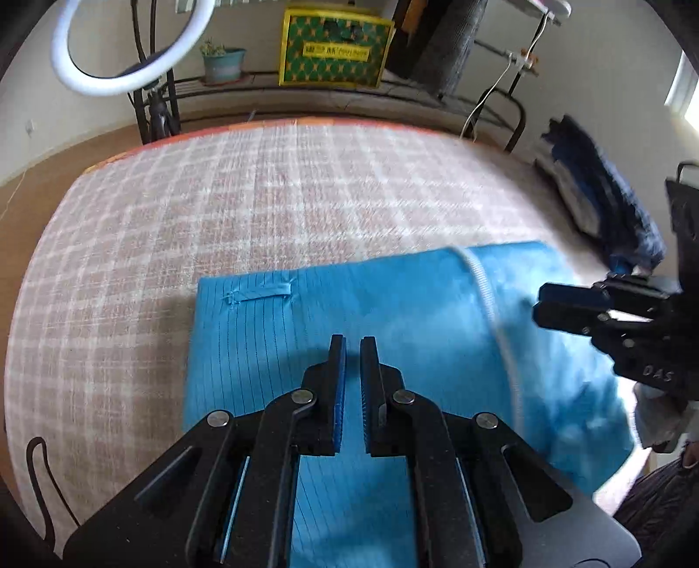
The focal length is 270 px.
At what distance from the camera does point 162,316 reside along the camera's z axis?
0.545 feet

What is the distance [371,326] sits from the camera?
145mm

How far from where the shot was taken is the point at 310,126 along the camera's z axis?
0.343m

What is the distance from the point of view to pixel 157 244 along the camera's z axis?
0.657ft

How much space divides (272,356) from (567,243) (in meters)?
0.413

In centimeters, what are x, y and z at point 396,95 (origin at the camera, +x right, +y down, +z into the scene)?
(15.4, -62.6, 76.2)

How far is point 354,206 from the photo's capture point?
25.4cm

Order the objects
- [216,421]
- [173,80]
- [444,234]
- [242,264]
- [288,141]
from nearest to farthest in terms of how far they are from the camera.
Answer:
[216,421] < [242,264] < [444,234] < [288,141] < [173,80]

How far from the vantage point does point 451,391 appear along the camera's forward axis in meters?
0.131

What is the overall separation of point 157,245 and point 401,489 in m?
0.260

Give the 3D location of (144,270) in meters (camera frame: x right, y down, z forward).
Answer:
(-0.180, -0.007, 0.184)

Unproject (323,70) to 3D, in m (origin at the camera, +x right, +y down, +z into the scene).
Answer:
(-0.085, -0.640, 0.648)

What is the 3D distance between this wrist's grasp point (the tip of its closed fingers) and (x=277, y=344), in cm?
3.9

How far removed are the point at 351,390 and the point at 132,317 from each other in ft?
0.586

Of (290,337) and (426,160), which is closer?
(290,337)

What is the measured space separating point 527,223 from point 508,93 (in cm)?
104.5

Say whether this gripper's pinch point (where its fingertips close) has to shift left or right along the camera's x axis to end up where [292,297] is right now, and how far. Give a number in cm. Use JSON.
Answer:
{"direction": "left", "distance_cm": 3.3}

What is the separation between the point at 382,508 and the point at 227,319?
12.8 centimetres

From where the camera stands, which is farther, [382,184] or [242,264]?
[382,184]

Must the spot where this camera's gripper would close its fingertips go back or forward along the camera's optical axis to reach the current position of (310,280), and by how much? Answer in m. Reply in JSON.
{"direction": "forward", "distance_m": 0.028}

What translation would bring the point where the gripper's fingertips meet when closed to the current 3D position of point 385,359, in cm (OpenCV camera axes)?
(1.8, 0.7, 0.5)

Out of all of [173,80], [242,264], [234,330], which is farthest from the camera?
[173,80]

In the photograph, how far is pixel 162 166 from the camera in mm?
265

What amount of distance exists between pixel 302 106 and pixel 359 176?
3.019 feet

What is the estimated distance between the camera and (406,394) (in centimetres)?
7.6

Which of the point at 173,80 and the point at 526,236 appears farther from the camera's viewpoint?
the point at 173,80

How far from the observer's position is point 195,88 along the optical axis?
2.065 ft
